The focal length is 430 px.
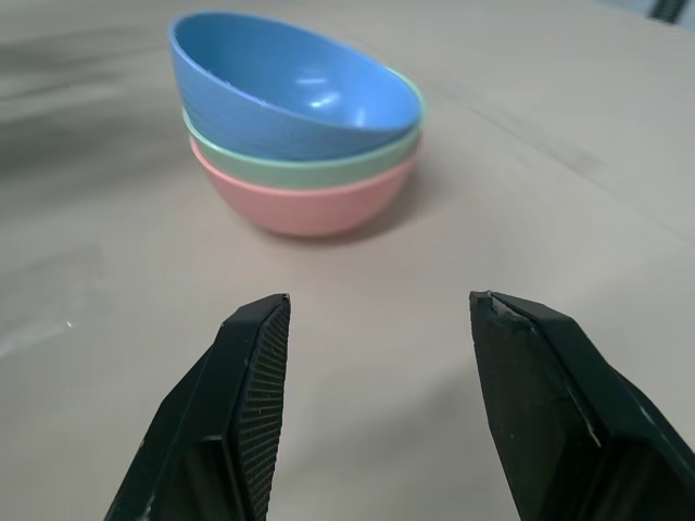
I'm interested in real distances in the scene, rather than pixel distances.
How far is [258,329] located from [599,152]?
1.076 ft

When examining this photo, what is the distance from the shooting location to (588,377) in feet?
0.20

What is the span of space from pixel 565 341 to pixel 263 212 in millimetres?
169

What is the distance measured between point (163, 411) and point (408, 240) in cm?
19.7

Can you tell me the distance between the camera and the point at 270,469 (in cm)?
7.7

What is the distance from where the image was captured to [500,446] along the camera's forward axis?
0.08 m

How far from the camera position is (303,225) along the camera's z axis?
21.7 centimetres

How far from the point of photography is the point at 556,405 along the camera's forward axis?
6.2 cm

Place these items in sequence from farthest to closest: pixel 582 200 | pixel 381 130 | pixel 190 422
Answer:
pixel 582 200 > pixel 381 130 > pixel 190 422

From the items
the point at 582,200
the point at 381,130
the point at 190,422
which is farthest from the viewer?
the point at 582,200

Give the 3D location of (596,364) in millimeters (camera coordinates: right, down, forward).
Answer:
(38, 16, 63)

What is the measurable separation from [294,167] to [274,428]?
0.441 ft

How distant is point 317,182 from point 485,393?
0.13 metres

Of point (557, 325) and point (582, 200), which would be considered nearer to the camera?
point (557, 325)

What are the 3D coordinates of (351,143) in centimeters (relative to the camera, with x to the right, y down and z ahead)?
(0.4, -5.1, 18.7)

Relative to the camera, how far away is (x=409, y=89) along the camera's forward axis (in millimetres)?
240

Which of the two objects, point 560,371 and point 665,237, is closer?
point 560,371

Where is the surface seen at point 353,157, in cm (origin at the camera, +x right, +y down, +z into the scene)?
(0.5, -4.6, 19.2)

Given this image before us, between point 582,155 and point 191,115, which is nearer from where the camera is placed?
point 191,115

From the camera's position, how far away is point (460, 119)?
34.5 centimetres

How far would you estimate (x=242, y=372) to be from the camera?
0.212 feet

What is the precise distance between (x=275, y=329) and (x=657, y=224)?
10.84 inches

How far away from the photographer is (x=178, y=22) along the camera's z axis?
0.671ft
